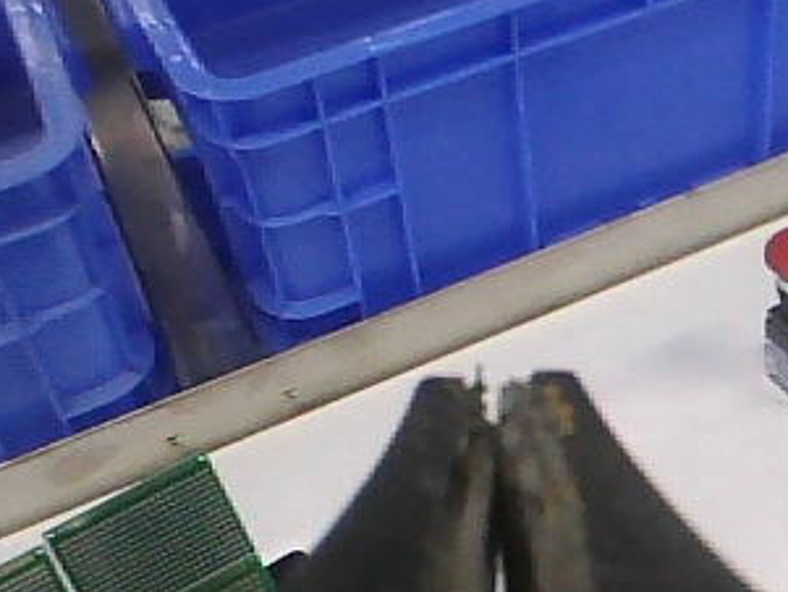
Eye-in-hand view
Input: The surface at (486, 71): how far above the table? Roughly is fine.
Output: 15 centimetres
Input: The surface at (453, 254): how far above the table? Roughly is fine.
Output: 5 centimetres
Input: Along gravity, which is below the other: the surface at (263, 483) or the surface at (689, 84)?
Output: the surface at (263, 483)
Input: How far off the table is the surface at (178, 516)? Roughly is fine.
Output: 9 centimetres
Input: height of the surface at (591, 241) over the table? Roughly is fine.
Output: 3 centimetres
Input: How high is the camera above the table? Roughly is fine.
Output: 40 centimetres
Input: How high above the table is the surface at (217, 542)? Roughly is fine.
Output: 8 centimetres
